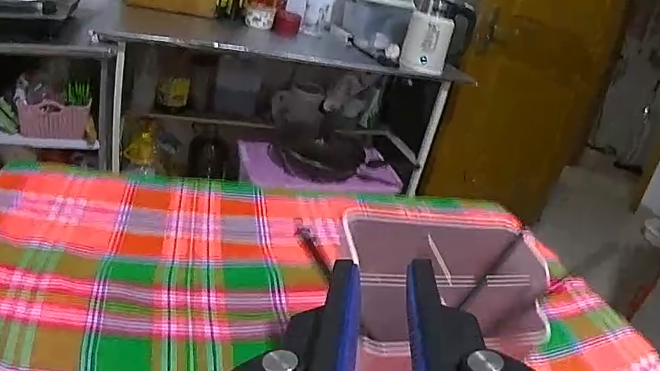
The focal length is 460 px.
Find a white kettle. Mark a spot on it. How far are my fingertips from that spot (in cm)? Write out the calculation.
Where the fingertips would meet: at (387, 274), depth ≈ 13.1 cm
White kettle: at (431, 24), depth ≈ 137.0 cm
Ahead = object depth - fingertip depth = 137.0 - 13.1 = 123.9 cm
Right of the fingertips ≈ 13.5 cm
Down from the fingertips ≈ -43.5 cm
Straight-line distance = sqrt(ahead^2 + right^2 + down^2) = sqrt(123.9^2 + 13.5^2 + (-43.5)^2) = 132.0 cm
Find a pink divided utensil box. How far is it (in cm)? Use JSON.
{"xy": [460, 250], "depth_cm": 35.1}
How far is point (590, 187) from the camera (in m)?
3.099
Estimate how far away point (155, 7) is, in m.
1.329
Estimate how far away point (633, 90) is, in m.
3.584
